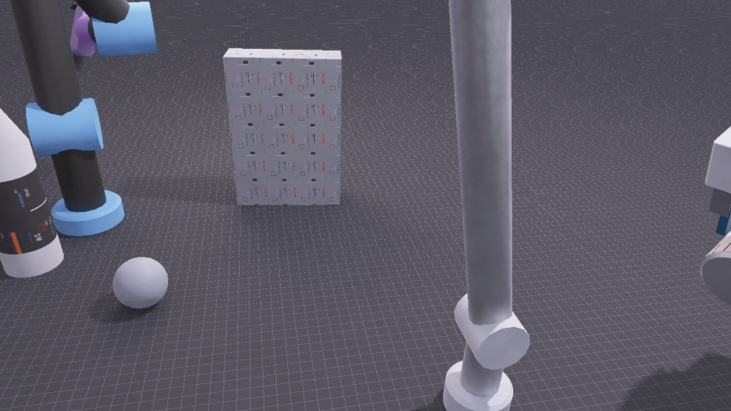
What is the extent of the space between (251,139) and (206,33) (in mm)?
1546

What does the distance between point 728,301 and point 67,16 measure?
2.749m

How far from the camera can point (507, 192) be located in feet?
1.370

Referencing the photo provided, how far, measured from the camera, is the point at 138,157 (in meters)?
1.097

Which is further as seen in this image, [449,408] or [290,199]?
[290,199]

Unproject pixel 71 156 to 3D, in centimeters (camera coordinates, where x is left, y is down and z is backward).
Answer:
(44.3, -7.4, -78.4)

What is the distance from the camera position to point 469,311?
499 millimetres

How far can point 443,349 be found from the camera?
0.642 metres

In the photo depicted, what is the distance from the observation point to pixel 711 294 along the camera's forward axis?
2.481ft

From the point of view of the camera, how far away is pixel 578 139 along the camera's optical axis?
4.200ft

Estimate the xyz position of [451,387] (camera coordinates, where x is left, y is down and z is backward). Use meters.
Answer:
(-0.090, 0.192, -0.547)

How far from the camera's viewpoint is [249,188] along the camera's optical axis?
3.022 ft

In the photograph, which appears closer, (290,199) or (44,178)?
(290,199)

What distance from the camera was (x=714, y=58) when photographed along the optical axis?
2.120 meters

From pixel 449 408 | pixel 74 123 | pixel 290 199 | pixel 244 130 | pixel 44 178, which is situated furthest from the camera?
pixel 44 178

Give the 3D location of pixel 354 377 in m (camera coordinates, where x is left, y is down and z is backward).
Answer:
(0.013, 0.198, -0.598)

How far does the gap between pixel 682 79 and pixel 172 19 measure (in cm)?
215.7

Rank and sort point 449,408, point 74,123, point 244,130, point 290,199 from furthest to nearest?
point 290,199
point 244,130
point 74,123
point 449,408

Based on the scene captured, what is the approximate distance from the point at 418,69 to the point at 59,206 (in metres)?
1.266

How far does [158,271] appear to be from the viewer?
67.3cm

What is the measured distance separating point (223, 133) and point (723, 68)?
6.191ft

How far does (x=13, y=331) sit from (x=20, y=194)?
17.7 centimetres
